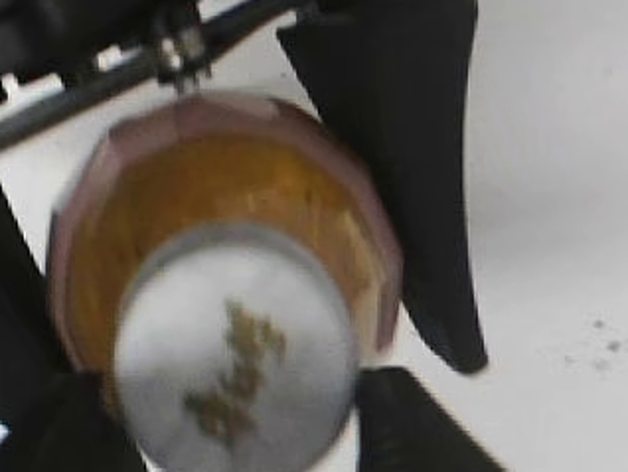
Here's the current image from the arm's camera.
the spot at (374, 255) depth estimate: 153 mm
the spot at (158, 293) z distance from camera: 107 mm
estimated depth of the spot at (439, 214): 163 mm
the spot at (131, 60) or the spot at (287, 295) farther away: The spot at (131, 60)
